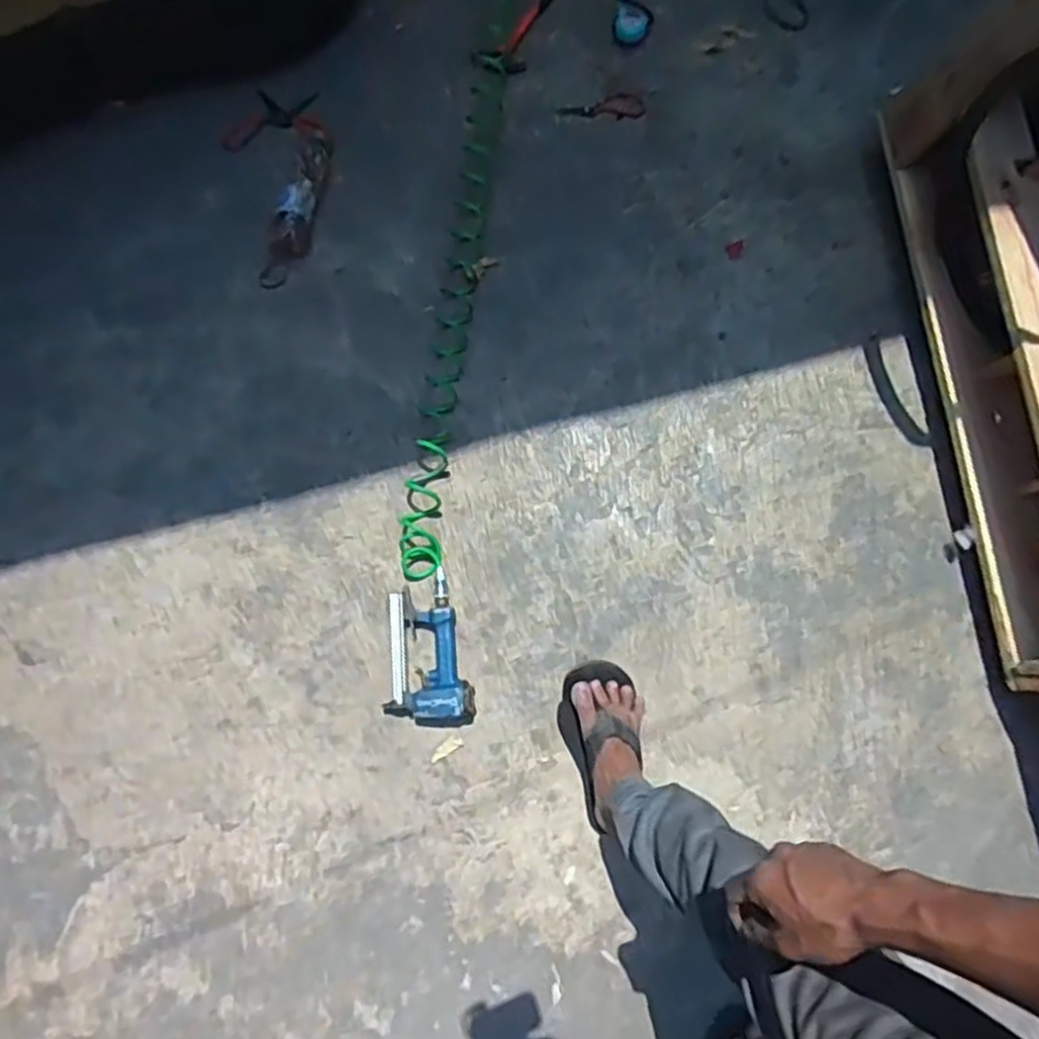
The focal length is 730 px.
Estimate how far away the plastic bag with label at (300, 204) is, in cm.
133.3
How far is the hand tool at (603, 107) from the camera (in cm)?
138.3
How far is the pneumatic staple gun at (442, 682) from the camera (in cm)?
116.0
